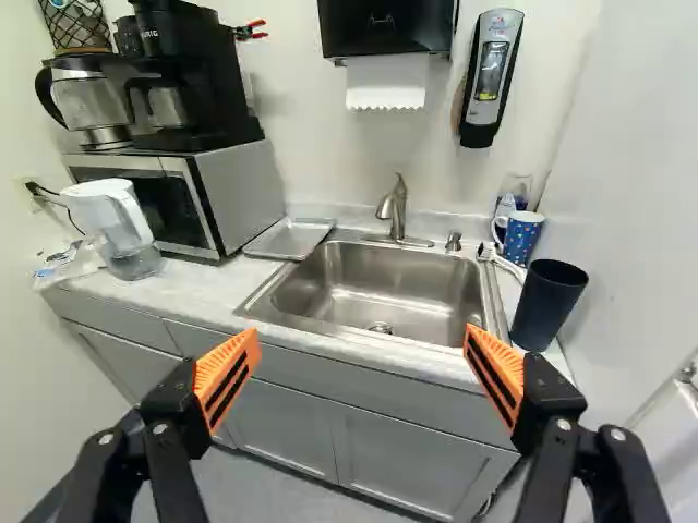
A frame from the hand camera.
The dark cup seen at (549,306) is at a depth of 44 cm.
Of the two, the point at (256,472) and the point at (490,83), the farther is the point at (256,472).
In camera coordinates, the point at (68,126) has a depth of 71 cm.
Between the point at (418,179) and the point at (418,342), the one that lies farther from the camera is the point at (418,179).
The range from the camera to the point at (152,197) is 73 cm.
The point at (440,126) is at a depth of 79 cm.
